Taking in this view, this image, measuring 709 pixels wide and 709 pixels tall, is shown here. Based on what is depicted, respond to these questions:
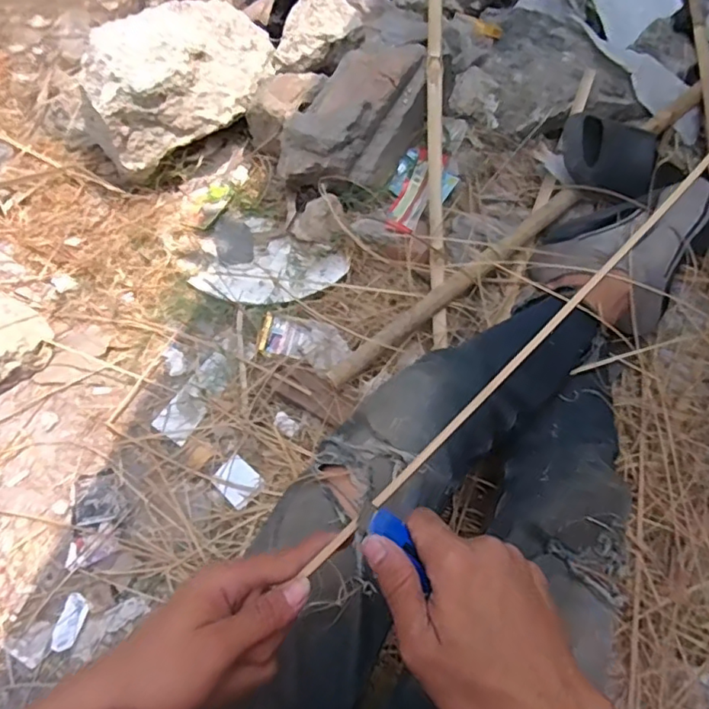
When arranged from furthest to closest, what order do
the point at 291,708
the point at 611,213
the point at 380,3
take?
the point at 380,3
the point at 611,213
the point at 291,708

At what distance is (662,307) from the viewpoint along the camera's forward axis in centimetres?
83.6

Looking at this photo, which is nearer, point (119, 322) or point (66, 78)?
point (119, 322)

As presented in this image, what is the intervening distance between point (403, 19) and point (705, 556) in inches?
42.89

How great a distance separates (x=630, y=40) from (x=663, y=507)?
2.981 ft

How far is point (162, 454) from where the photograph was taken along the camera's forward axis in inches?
34.08

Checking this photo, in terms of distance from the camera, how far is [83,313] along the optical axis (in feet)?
3.222

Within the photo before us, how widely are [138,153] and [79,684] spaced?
869 mm

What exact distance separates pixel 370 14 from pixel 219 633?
1.200 m

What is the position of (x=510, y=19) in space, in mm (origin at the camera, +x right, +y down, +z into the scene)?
(307, -660, 1142)

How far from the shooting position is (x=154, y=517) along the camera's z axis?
0.823m

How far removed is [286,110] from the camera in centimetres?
95.5

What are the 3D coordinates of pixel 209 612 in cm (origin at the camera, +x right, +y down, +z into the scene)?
(-8.5, 15.1, 33.9)

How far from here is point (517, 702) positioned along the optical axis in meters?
0.293

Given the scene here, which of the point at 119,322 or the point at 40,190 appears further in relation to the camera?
the point at 40,190

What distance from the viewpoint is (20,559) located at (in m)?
0.811

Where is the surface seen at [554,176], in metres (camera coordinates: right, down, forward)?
(0.349, -0.310, 1.010)

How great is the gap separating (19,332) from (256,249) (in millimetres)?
396

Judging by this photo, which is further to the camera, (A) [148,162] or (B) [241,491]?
(A) [148,162]

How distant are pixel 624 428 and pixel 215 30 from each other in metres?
0.954

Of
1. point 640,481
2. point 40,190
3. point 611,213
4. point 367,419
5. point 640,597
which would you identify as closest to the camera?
point 367,419

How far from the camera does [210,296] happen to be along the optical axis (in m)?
0.971

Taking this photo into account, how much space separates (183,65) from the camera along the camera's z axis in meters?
0.935
